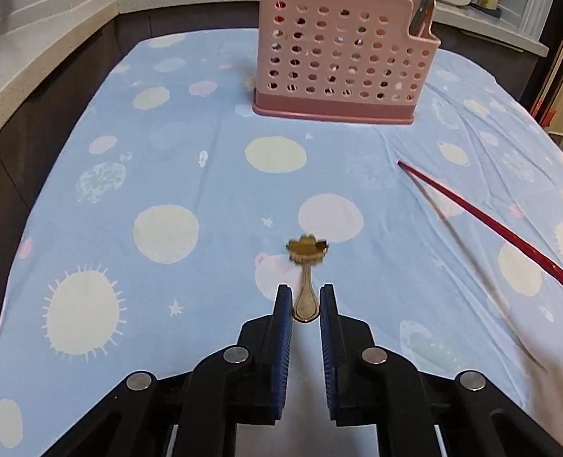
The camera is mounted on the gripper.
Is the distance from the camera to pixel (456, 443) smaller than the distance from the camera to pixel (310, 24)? yes
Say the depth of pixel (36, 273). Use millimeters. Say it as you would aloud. one hundred eighty-eight millimetres
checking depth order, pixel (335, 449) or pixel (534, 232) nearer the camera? pixel (335, 449)
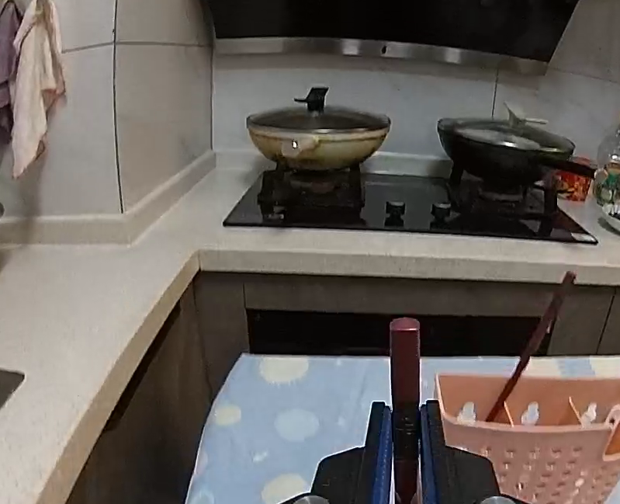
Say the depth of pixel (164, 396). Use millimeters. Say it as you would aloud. six hundred eighty-four millimetres
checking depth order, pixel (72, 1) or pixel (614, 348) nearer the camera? pixel (72, 1)
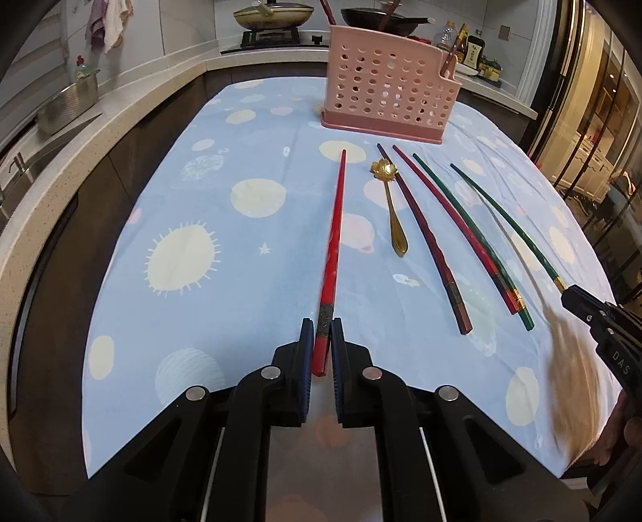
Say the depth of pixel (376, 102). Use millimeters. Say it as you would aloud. two hundred sixty-six millimetres
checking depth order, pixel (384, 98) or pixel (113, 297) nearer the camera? pixel (113, 297)
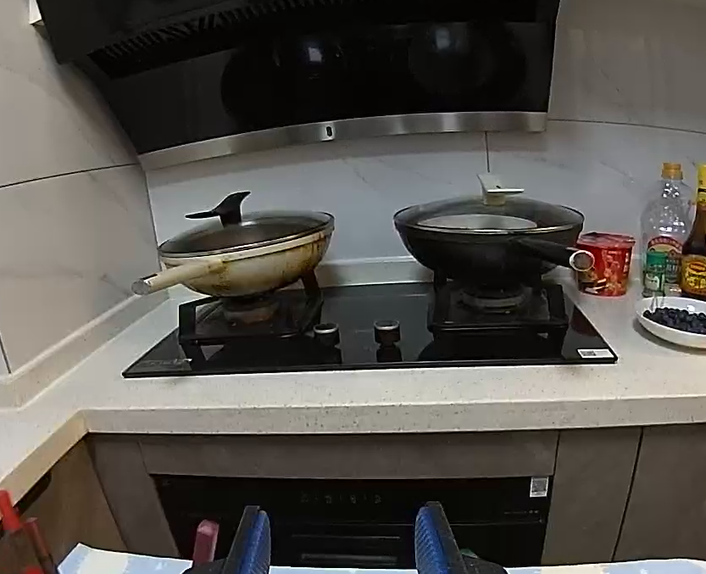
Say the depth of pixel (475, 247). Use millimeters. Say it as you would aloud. seven hundred seventy-two millimetres
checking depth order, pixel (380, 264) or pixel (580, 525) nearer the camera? pixel (580, 525)
